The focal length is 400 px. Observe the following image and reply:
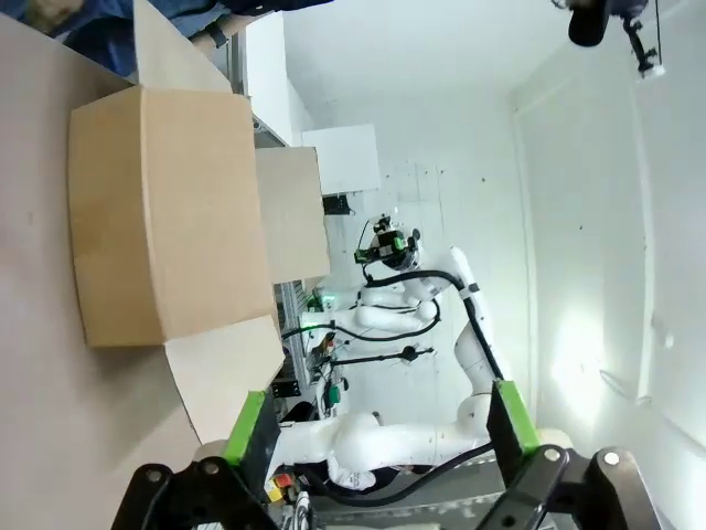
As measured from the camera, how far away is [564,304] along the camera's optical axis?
8.275ft

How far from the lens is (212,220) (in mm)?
397

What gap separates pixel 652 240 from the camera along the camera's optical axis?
151.9 cm

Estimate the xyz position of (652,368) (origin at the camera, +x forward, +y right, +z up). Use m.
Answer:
(1.602, 1.463, -0.418)

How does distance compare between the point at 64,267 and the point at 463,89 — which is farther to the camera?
the point at 463,89

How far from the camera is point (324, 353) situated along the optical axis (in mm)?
2383

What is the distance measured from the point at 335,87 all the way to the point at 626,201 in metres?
2.09

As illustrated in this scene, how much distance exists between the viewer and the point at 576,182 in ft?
6.96

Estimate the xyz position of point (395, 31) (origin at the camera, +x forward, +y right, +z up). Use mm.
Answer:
(1939, 194, 1430)

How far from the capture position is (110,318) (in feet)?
1.09

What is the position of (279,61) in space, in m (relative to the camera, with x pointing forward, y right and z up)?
(1.394, -0.323, 0.888)

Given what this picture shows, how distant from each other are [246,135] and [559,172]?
2402mm

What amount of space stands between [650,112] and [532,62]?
1.13 meters

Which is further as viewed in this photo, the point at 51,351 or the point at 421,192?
the point at 421,192

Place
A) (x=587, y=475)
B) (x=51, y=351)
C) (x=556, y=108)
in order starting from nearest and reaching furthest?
(x=587, y=475), (x=51, y=351), (x=556, y=108)

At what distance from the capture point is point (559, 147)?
87.75 inches

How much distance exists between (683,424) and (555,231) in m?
1.55

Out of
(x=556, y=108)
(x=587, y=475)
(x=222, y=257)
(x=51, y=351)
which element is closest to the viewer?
(x=587, y=475)

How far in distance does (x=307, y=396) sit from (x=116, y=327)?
1798 mm

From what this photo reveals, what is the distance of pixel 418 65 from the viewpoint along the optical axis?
7.773 feet

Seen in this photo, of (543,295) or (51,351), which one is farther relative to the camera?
(543,295)

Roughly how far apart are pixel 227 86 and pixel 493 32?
195.8 centimetres

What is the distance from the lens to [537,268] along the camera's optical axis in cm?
288.7
